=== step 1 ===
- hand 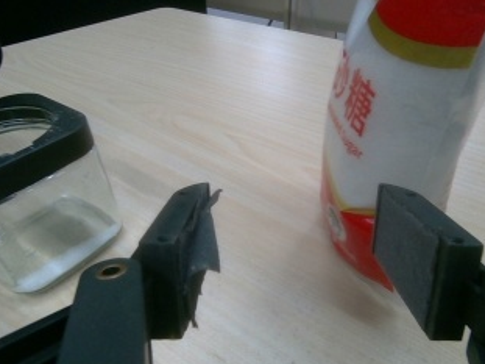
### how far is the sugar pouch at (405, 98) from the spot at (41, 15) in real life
110.2 centimetres

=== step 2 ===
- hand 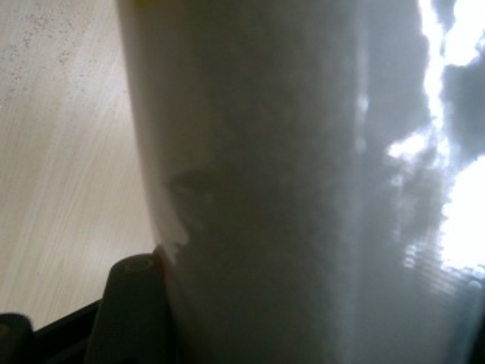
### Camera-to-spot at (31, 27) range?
19.3 centimetres

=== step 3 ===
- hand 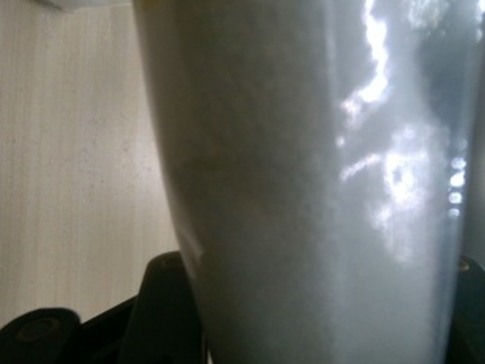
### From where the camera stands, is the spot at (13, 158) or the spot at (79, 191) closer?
the spot at (13, 158)

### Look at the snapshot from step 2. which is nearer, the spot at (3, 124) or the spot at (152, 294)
the spot at (152, 294)

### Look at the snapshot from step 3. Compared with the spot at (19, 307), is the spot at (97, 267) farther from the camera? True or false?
true

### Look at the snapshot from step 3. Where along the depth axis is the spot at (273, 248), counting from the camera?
5.9 centimetres

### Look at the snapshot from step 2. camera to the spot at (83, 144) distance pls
28.9 centimetres

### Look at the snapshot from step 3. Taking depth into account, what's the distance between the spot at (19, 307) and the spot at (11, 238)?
3.6 centimetres

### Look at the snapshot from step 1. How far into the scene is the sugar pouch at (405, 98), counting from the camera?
12.5 centimetres

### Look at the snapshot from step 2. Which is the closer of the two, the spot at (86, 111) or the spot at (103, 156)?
the spot at (86, 111)

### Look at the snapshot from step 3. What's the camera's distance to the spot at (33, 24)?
17.4 centimetres

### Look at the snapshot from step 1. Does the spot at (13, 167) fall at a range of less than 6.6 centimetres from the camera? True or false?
false

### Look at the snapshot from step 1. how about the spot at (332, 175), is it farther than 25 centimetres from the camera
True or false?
false

